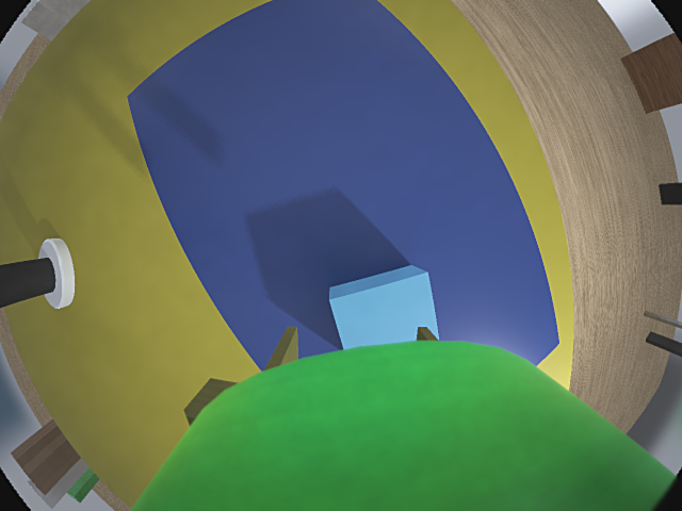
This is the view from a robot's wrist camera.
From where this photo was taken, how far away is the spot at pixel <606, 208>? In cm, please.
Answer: Approximately 83.2 cm
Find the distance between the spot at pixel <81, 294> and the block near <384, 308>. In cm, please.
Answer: Approximately 34.0 cm
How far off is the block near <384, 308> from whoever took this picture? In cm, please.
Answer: Approximately 15.6 cm
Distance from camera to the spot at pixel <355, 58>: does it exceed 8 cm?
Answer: Yep
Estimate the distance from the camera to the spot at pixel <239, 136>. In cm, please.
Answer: Approximately 17.5 cm
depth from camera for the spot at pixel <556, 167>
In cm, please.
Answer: Approximately 80.0 cm
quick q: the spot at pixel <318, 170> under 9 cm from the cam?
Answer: Nope
